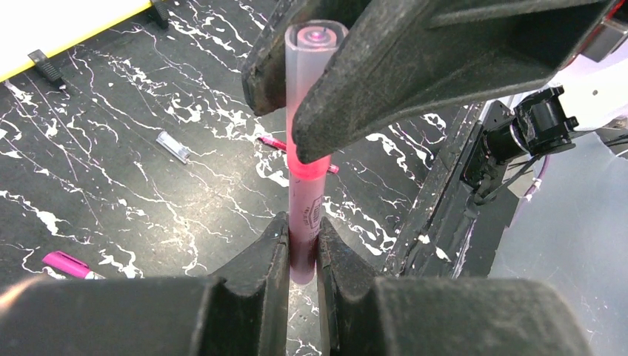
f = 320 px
If I'm looking through this camera, how far away is the surface at <118, 63>? Reply in plain English.

Close to 39 centimetres.

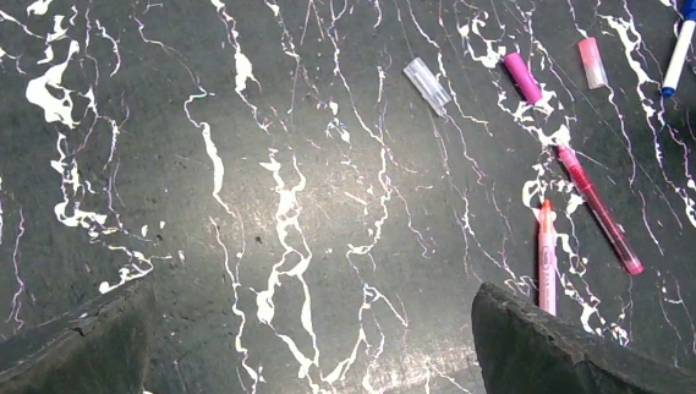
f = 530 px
If I'm looking through this camera, how far away is the surface at <570, 125>? Reply in plain English.

Close to 43 centimetres.

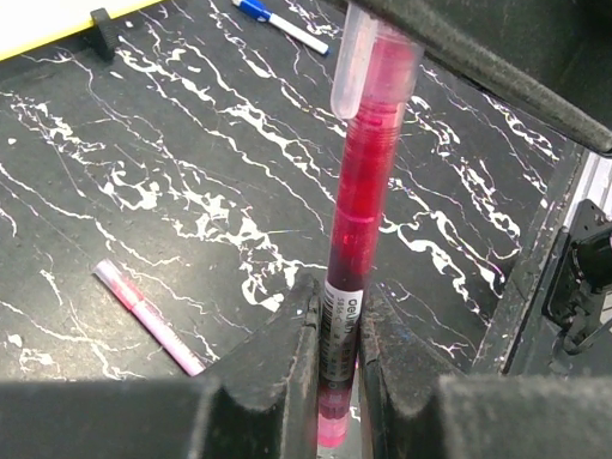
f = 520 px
If I'm looking through this camera, how far away is the surface at <460, 49>? Reply in plain English.

Close to 8 centimetres.

